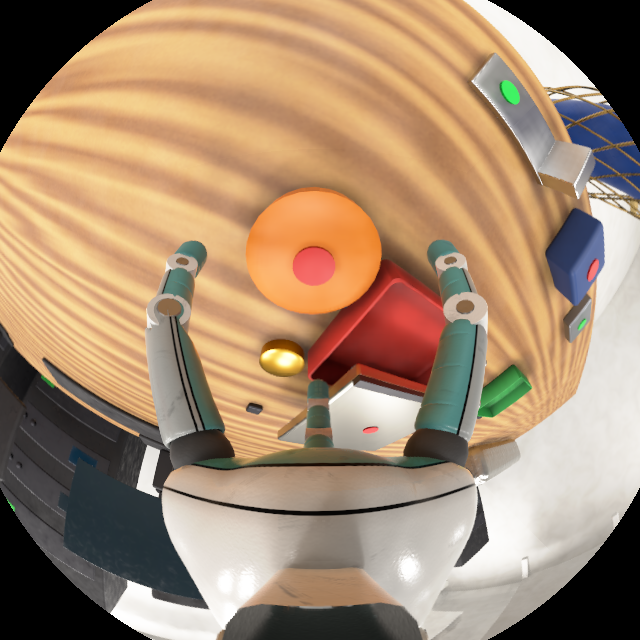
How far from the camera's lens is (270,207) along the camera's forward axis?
0.113 meters

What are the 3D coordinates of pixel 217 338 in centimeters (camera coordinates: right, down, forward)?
(-11.0, 2.0, 21.6)

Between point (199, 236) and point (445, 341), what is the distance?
0.573ft

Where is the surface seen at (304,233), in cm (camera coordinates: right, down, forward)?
(-0.9, -5.0, 11.8)

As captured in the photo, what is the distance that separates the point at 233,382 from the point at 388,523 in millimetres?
287

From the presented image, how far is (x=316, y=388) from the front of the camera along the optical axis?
17.3cm

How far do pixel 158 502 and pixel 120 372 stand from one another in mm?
550

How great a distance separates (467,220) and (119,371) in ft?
1.743

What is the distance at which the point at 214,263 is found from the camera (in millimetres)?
161

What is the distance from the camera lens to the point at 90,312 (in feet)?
0.594

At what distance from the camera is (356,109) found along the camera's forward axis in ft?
0.301

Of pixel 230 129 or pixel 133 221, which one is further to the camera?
pixel 133 221

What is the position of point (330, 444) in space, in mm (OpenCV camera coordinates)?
(6, 75, 117)

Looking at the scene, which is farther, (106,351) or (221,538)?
(106,351)

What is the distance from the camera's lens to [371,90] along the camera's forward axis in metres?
0.081

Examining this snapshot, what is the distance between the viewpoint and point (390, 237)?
6.04 inches

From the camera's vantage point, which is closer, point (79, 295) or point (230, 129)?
point (230, 129)

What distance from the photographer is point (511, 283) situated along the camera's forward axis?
179mm

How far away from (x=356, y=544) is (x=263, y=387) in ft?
0.922

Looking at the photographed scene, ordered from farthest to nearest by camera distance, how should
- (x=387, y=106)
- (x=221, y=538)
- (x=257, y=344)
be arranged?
(x=257, y=344) > (x=387, y=106) > (x=221, y=538)

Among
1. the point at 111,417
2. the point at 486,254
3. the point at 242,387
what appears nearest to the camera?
the point at 486,254

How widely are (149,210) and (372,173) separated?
6.89 inches

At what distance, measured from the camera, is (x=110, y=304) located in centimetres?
17.7
